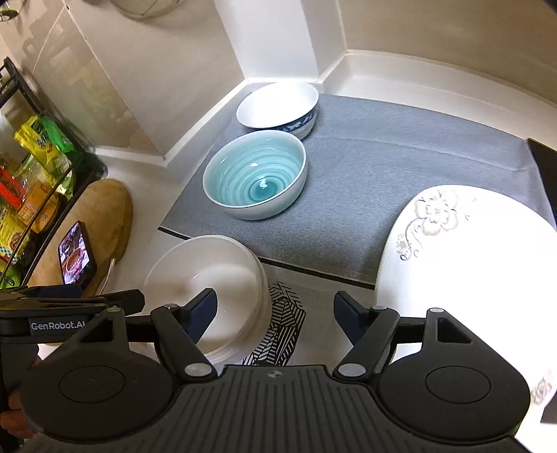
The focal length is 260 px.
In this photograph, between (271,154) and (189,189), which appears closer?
(271,154)

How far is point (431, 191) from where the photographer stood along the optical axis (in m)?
0.210

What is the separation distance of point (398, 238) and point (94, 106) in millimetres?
449

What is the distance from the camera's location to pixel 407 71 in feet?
1.207

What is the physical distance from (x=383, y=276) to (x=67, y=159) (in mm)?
600

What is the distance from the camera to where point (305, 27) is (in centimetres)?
28.9

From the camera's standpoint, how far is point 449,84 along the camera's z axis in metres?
0.336

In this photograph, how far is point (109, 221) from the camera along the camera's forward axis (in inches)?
14.39

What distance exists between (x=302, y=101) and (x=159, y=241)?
278 millimetres

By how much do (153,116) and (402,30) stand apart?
435mm

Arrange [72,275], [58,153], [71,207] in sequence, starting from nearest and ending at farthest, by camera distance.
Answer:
[72,275] → [58,153] → [71,207]

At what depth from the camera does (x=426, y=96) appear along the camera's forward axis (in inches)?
13.90

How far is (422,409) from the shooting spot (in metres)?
0.039

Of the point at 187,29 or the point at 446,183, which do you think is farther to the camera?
the point at 187,29

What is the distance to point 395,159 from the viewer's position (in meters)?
0.293

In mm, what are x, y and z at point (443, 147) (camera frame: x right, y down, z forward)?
(223, -112, 281)

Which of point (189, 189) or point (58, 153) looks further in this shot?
point (58, 153)

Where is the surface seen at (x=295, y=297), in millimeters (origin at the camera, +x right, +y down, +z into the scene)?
(20, 62, 241)

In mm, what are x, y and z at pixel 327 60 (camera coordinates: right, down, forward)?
(88, -285, 362)

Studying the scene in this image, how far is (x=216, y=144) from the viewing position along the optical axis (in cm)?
38.6

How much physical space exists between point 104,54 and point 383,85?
0.447 metres

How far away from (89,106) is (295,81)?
34.7 centimetres

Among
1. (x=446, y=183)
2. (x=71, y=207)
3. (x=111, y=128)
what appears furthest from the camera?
(x=71, y=207)
